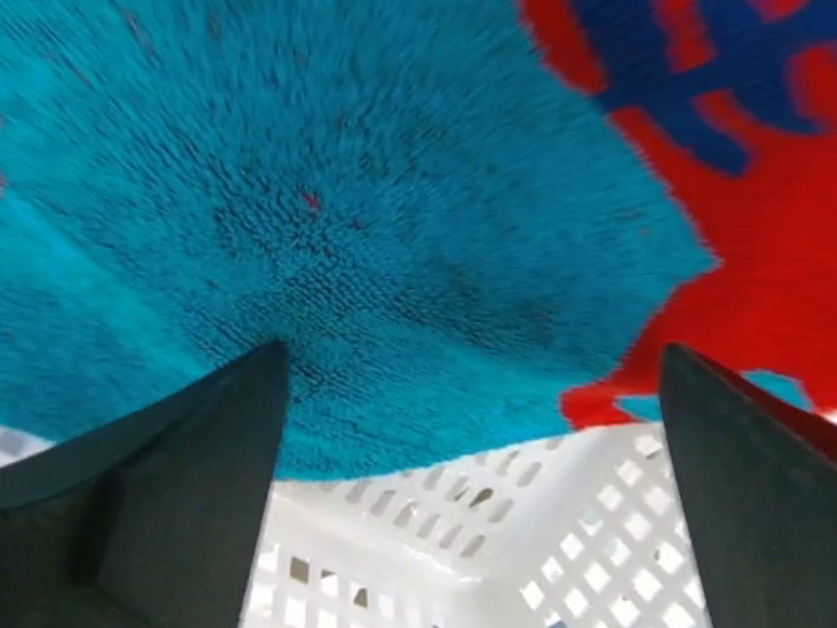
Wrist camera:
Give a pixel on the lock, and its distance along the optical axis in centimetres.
Not found.
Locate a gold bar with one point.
Gold bar not found.
